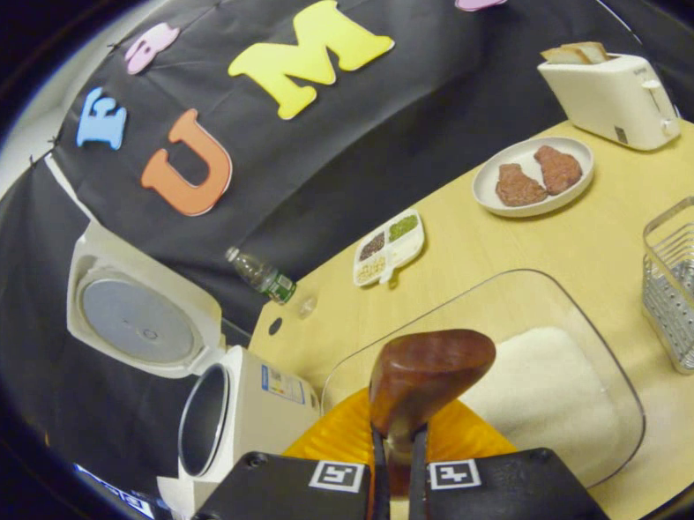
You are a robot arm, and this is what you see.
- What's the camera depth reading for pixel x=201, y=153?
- About 684 millimetres.
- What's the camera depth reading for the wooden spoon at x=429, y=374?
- About 64 millimetres.
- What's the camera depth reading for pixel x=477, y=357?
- About 64 millimetres.
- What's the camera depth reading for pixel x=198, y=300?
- About 302 millimetres.
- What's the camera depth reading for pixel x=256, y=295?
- About 946 millimetres.
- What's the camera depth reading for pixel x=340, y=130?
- About 624 millimetres.
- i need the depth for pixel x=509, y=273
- About 297 millimetres.
